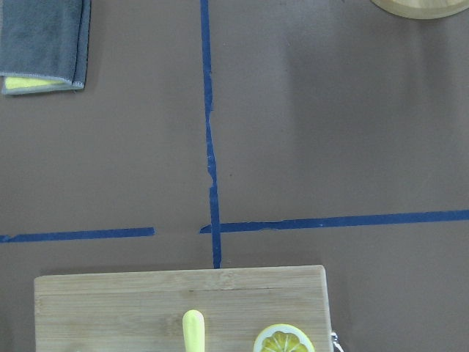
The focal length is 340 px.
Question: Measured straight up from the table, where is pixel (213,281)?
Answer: around 1.6 centimeters

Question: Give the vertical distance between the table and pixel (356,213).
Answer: around 0.0 centimeters

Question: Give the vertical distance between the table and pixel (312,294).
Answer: around 1.6 centimeters

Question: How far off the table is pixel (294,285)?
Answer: around 1.6 centimeters

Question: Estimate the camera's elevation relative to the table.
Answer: around 36.6 centimeters

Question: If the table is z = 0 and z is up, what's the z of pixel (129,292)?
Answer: around 1.7 centimeters

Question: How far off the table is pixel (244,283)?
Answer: around 1.6 centimeters

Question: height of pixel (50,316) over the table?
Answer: around 1.7 centimeters

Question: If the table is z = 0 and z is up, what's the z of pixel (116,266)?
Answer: around 0.0 centimeters

